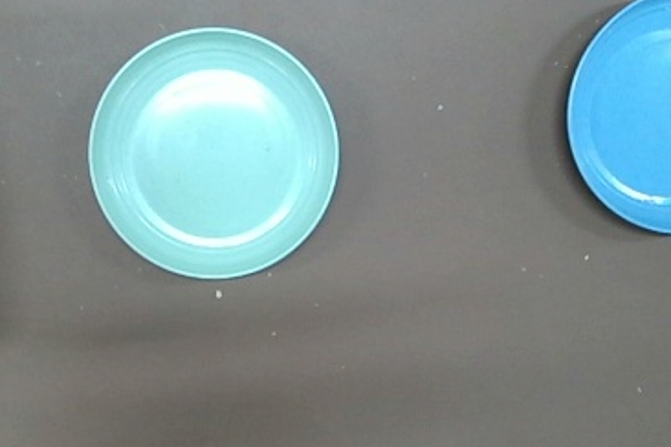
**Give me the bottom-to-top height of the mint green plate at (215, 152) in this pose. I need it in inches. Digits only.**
0.8

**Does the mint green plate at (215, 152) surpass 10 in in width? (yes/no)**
no

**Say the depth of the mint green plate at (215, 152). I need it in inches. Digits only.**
22.9

